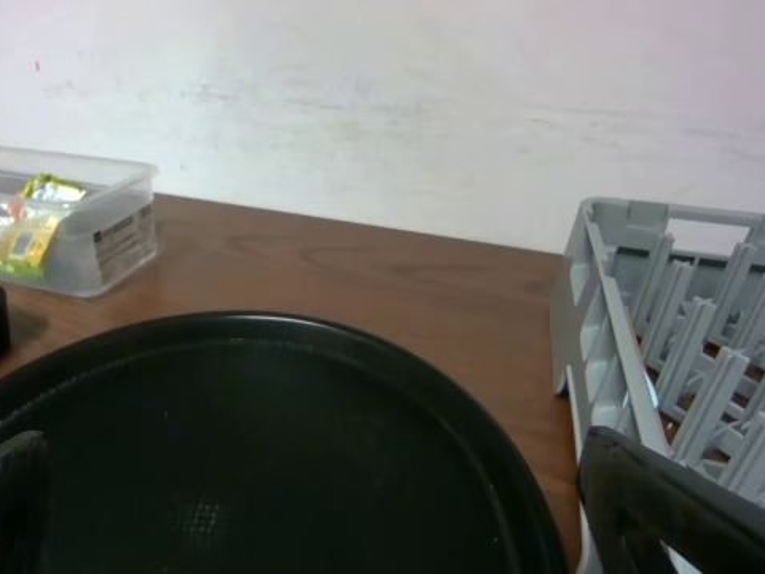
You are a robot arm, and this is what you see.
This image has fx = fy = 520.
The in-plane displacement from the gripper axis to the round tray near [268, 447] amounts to 3 cm left and 16 cm down.
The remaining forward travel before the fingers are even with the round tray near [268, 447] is 18 cm.
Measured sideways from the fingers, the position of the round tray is 3 cm left.
